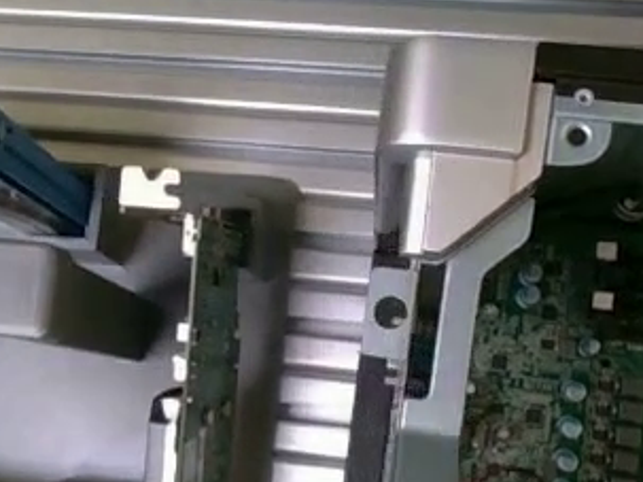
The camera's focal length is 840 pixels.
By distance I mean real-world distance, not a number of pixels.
Query: dist pixel (416, 453) to pixel (571, 427)?
Result: ~15 centimeters
Query: dist pixel (438, 404) to pixel (66, 379)?
Result: ~22 centimeters
Query: dist pixel (281, 359) to pixel (298, 183)?
Result: ~8 centimeters
Query: Taking 8.5 centimeters as the threshold, is pixel (416, 453) beyond it from the camera? Return a boolean.
Result: true
Query: Checking: how far is pixel (438, 404) from my camera right now?
Result: 22 centimeters or so.
Query: Which is the closer of the two, pixel (92, 347) or pixel (66, 379)?
Result: Pixel (92, 347) is the nearer one.
Query: Where along the depth axis is pixel (571, 427), counting from the camera?
Result: Estimated at 34 centimeters.
Query: How much distance separates the camera from pixel (281, 359)?
Result: About 38 centimeters from the camera.
